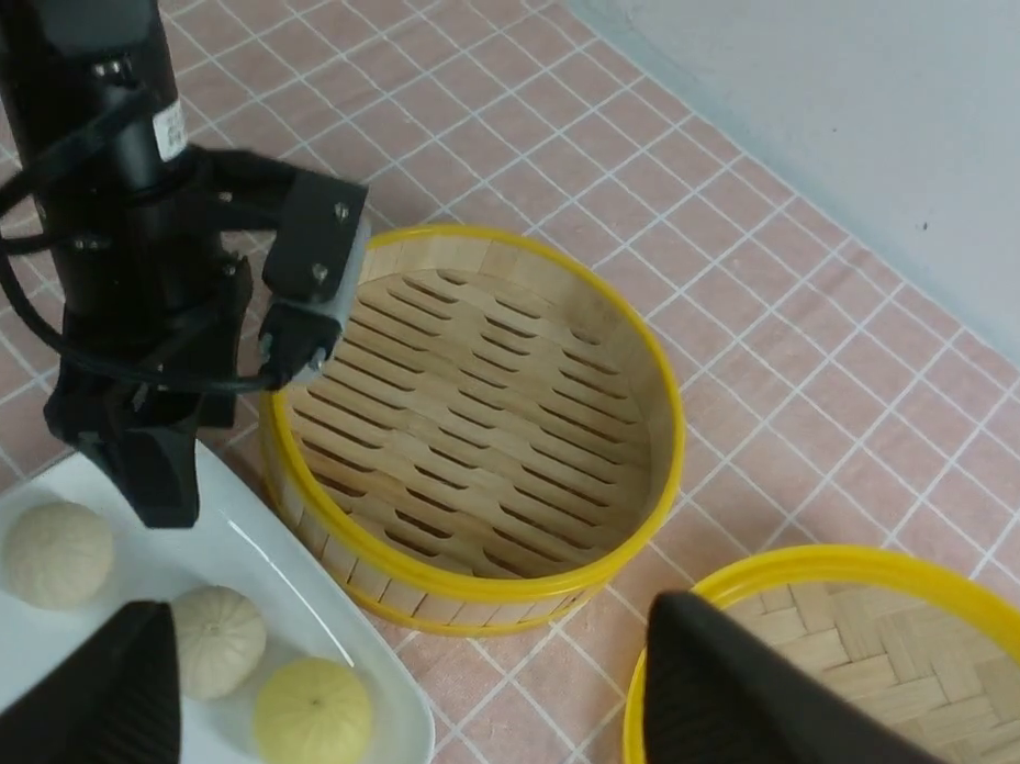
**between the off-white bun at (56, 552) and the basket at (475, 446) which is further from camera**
basket

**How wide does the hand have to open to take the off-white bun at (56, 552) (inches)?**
2.0

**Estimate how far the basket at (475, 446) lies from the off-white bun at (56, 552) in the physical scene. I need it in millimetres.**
228

